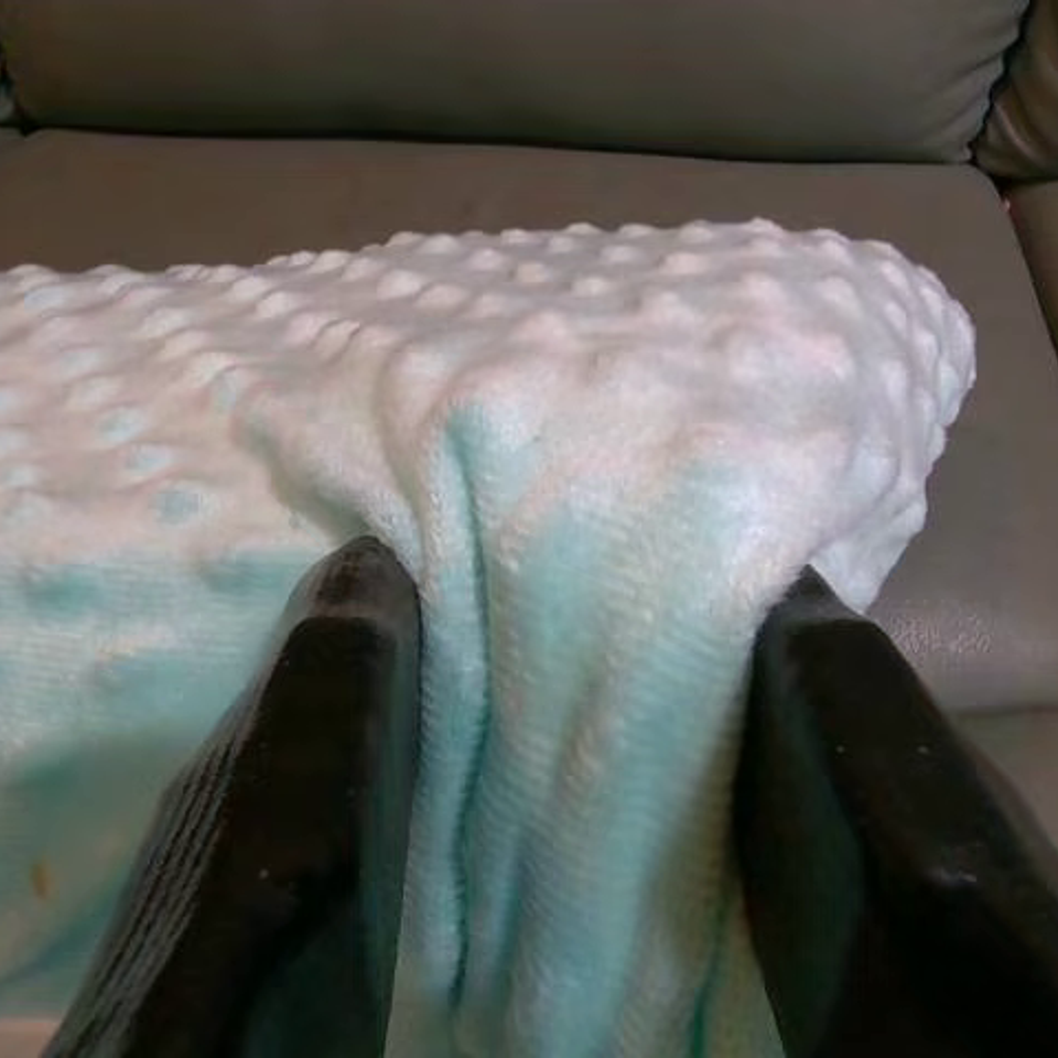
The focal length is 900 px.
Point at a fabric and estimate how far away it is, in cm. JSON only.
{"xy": [935, 49], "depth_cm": 44.9}
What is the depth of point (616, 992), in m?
0.08
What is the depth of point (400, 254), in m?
0.19
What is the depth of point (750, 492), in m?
0.09
